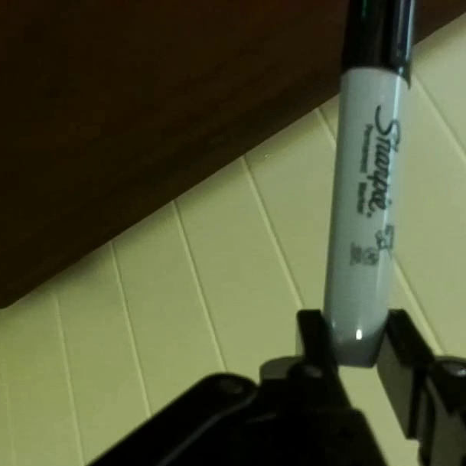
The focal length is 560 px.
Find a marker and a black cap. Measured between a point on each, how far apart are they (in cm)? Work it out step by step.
Marker: at (376, 71), depth: about 15.4 cm
Black cap: at (379, 37), depth: about 15.4 cm
Difference across the image: about 0.9 cm
Depth difference = 15.4 - 15.4 = 0.0 cm
Distance = sqrt(difference across the image^2 + depth difference^2) = sqrt(0.9^2 + 0.0^2) = 0.9 cm
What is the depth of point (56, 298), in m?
0.590
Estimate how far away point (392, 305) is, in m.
0.418
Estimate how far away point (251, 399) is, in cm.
11.7
